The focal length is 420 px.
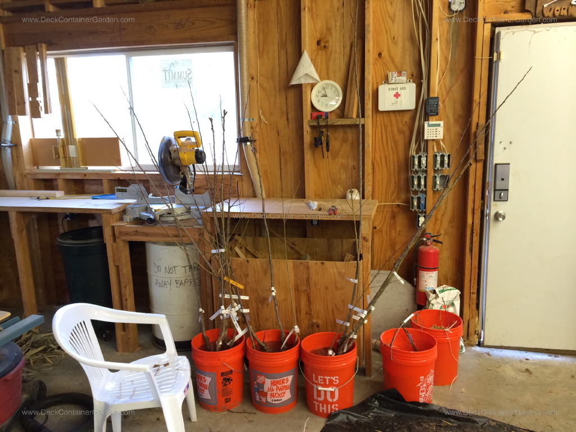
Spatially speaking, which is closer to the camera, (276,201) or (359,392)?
(359,392)

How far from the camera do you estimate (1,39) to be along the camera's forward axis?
325cm

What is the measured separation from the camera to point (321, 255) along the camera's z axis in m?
2.88

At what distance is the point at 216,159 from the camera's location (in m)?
3.34

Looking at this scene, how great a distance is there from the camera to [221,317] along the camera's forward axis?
226 centimetres

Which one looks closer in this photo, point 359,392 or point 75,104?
point 359,392

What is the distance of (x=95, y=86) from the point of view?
11.0ft

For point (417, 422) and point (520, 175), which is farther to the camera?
point (520, 175)

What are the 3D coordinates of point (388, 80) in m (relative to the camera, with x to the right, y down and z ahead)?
(0.65, -0.87, 2.71)

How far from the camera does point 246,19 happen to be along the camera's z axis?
277cm

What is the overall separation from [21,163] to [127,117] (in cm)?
98

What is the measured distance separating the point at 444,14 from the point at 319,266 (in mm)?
1722

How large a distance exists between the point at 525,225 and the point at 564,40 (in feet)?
3.58

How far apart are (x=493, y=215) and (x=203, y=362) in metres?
1.95

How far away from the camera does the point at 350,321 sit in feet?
7.75

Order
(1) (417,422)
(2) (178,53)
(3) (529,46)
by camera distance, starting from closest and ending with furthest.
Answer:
(1) (417,422) → (3) (529,46) → (2) (178,53)

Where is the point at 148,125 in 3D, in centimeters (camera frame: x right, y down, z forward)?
(-110, -72, 332)

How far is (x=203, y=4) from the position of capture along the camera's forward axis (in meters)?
2.89

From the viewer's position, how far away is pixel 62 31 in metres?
3.17

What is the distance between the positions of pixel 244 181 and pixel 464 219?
152 cm

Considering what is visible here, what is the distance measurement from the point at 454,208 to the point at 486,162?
1.14 feet

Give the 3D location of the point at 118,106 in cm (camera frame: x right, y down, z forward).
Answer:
(-133, -86, 331)

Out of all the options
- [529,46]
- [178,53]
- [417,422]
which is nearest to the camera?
[417,422]
